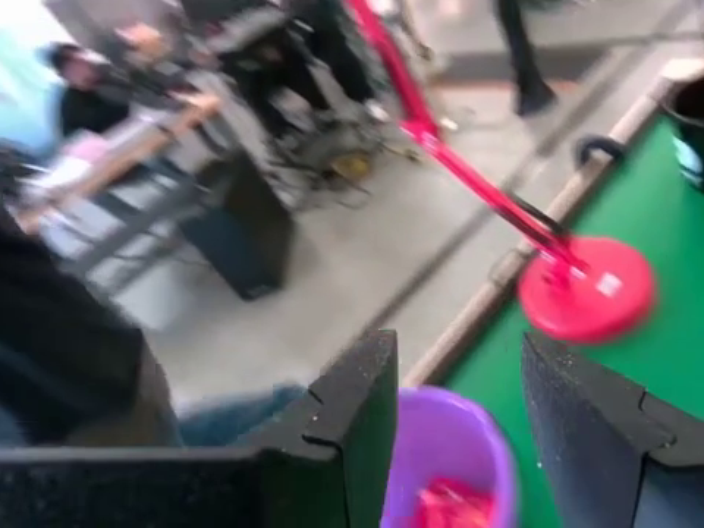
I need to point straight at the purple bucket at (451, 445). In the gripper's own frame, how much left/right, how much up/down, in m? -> It's 0.017 meters right and 0.219 meters down in the gripper's frame.
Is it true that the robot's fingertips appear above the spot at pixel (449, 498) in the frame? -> Yes.
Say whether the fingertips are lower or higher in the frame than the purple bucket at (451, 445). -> The fingertips are higher in the frame.
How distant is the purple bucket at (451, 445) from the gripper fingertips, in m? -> About 0.316 meters straight-line.
